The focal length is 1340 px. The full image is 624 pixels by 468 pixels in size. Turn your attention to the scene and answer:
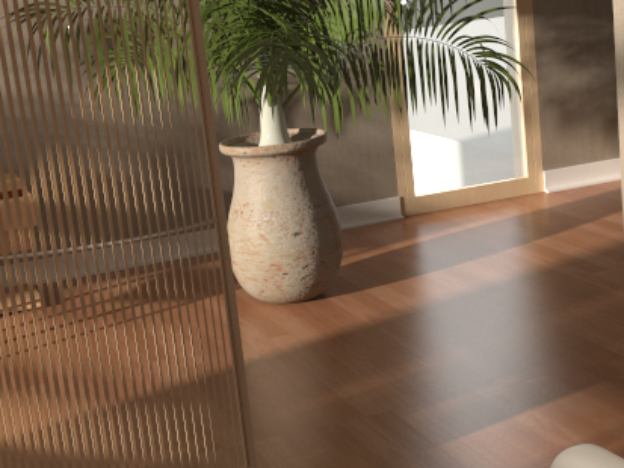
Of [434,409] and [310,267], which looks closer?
[434,409]

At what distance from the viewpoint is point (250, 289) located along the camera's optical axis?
5.90 m

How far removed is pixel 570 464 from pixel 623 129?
2.51 ft

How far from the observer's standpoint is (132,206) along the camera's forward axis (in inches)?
274

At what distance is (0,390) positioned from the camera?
3.48m

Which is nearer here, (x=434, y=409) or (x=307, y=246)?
(x=434, y=409)

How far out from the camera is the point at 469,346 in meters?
5.08

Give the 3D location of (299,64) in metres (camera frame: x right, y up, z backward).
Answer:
(-0.04, 0.62, -4.90)

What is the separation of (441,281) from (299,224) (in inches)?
29.3

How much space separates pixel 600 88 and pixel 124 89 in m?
2.76

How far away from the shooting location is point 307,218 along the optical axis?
577 cm

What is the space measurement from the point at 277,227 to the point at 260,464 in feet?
5.82

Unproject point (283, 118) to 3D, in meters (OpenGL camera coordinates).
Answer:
(-0.13, 0.50, -5.90)

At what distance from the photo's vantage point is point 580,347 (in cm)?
492

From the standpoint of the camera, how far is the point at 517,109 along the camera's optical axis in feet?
25.0

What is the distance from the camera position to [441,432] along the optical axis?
13.9 ft

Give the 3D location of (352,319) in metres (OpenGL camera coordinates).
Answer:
(0.17, -0.36, -5.60)

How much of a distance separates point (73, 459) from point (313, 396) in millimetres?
881

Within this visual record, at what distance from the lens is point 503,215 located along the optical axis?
23.8 ft

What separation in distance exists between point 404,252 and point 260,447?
253 centimetres
